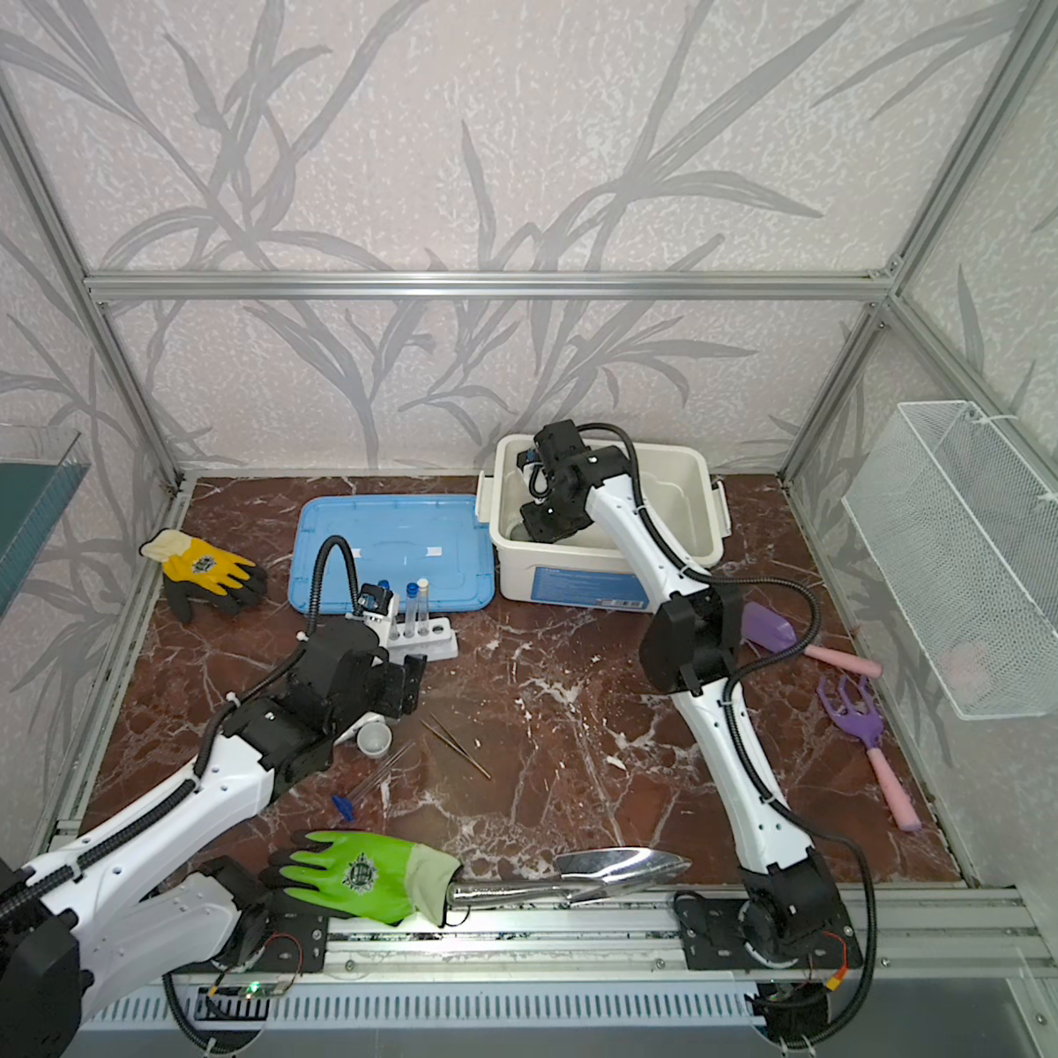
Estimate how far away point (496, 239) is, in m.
0.945
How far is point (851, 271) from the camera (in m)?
0.976
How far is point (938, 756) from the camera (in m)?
0.919
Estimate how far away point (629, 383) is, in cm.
115.1
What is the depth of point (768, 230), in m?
0.937
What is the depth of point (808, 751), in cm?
90.6
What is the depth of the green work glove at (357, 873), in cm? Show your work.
Endpoints: (267, 853), (447, 893)
Physical size ~ 22.9 cm
Size in pixels = sqrt((447 - 267)**2 + (893 - 853)**2) = 184 px
Focal length ~ 650 px
Depth = focal length * physical size / size in pixels = 650 * 22.9 / 184 = 80.9 cm
